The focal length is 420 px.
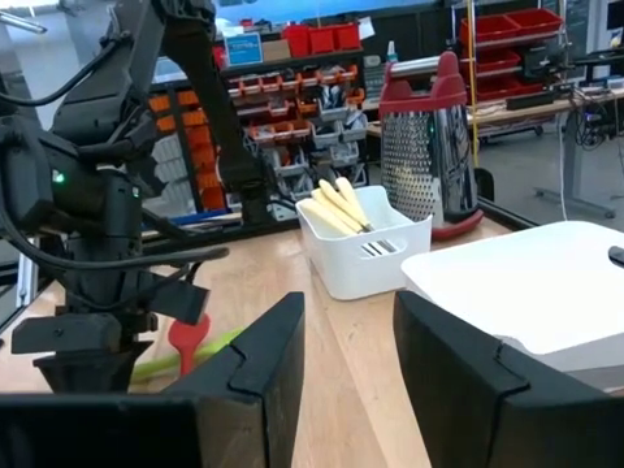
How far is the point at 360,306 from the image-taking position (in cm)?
48.6

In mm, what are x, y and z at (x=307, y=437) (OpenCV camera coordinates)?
(-4, 153, 314)

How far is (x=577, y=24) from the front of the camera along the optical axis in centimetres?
456.4

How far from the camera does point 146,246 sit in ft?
2.471

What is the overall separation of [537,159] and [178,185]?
3804 mm

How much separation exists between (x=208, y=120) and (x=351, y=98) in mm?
2030

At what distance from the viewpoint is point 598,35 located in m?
4.554

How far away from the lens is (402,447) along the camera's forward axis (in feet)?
0.964

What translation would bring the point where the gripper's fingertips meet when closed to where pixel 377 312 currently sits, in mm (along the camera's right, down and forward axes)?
(63, 67, 360)

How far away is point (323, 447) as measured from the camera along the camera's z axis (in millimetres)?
303

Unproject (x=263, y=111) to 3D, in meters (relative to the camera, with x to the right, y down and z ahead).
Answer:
(-0.290, -0.727, 2.504)

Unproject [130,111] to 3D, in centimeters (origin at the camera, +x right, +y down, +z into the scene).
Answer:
(-15.8, -10.7, 36.6)

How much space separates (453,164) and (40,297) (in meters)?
0.661

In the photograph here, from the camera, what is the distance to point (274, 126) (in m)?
2.537

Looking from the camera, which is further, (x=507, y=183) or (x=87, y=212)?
(x=507, y=183)

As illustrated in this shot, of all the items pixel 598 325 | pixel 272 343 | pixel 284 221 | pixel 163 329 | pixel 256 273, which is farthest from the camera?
pixel 284 221

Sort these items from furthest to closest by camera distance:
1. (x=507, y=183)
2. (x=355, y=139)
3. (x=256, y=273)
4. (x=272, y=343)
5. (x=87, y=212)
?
(x=507, y=183)
(x=355, y=139)
(x=256, y=273)
(x=87, y=212)
(x=272, y=343)

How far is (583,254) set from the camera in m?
0.409

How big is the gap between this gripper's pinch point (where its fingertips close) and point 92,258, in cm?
28.1

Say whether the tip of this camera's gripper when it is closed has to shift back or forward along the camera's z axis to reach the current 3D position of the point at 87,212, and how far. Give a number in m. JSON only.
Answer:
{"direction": "forward", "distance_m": 0.206}

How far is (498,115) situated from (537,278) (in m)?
2.646

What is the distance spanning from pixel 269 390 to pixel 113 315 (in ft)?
1.000

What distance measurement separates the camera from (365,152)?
8.220 feet

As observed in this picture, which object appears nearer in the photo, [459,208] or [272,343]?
[272,343]

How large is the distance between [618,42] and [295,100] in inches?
162.33

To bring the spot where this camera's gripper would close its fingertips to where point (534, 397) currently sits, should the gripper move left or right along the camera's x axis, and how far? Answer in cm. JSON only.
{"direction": "right", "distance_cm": 2.1}
